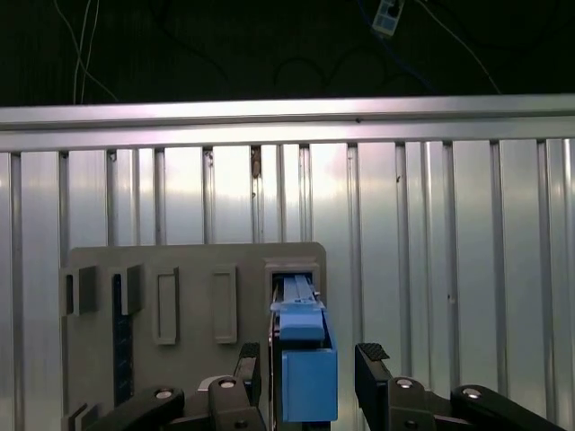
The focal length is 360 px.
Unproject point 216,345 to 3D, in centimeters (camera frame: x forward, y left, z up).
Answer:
(27.9, 5.4, -9.8)

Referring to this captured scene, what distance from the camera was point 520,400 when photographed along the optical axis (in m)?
0.290

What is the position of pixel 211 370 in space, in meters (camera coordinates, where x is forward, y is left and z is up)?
(0.279, 0.059, -0.118)

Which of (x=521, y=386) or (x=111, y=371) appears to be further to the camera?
(x=521, y=386)

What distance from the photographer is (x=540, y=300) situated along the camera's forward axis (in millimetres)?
293

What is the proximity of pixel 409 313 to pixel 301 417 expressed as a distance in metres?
0.188

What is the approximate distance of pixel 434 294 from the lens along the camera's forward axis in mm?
292

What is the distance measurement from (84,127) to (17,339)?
184 millimetres

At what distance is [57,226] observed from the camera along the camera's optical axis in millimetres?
290

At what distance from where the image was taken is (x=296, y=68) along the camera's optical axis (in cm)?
112.8

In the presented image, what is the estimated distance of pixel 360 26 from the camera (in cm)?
112.6

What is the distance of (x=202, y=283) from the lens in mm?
281

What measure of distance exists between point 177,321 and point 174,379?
0.048 metres

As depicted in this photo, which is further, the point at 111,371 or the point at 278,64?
the point at 278,64

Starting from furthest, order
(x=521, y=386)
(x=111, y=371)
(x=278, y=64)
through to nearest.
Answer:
(x=278, y=64) → (x=521, y=386) → (x=111, y=371)

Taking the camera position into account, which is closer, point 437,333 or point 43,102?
point 437,333

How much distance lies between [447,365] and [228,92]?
3.415 feet

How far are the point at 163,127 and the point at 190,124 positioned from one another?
0.023 m

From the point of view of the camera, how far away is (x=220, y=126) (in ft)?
0.966

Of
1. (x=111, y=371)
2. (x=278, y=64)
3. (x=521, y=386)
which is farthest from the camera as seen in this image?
(x=278, y=64)

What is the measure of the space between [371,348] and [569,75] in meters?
1.406

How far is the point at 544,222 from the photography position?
295 millimetres

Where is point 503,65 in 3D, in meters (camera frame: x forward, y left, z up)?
(1.133, -0.700, 0.501)
